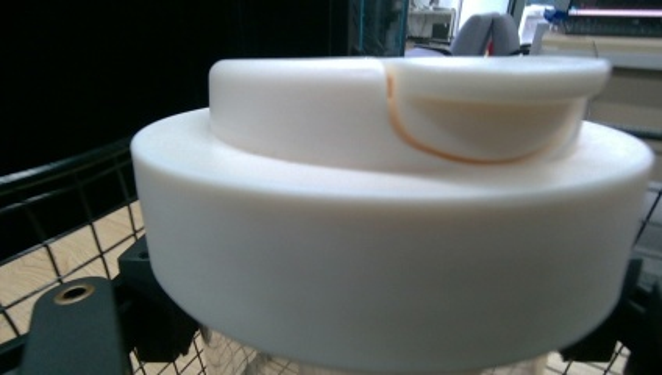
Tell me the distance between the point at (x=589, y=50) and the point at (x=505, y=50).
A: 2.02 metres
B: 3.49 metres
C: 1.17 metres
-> A: 2.02 metres
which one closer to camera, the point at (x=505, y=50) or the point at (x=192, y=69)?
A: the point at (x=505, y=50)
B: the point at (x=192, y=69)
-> B: the point at (x=192, y=69)
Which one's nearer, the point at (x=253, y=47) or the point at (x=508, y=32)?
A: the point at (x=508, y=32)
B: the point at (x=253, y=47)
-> B: the point at (x=253, y=47)
